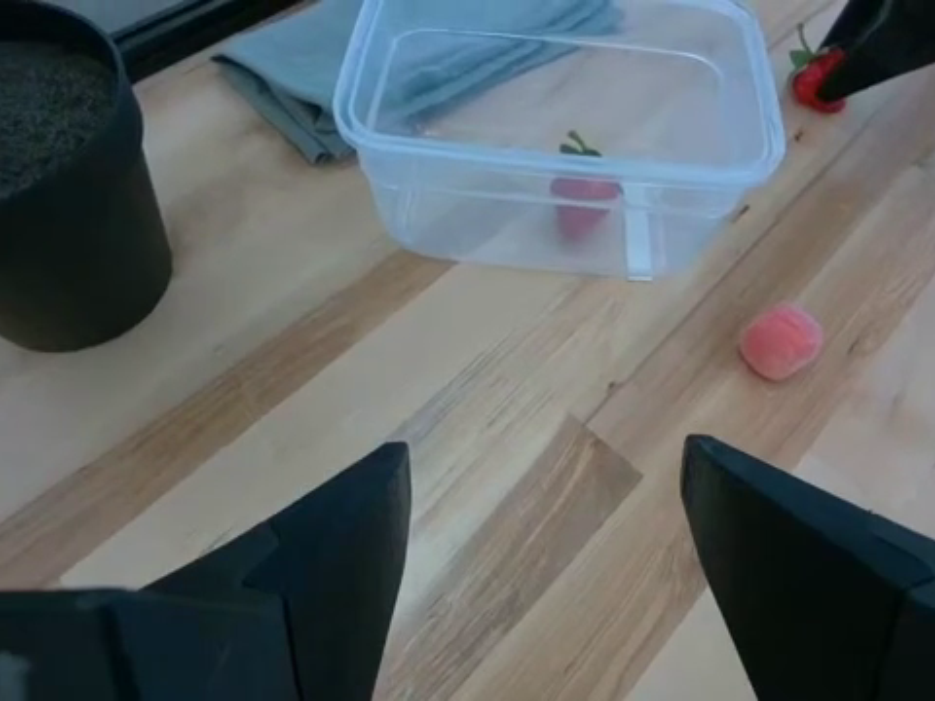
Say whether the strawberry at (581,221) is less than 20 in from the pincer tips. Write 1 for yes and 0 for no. 1
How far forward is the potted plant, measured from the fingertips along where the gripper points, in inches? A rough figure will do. Along the tool axis, the potted plant sits beyond the tool tip by 4 in.
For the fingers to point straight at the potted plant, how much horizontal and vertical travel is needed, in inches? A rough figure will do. Getting the TCP in line with the potted plant takes 6 in left and 1 in up.
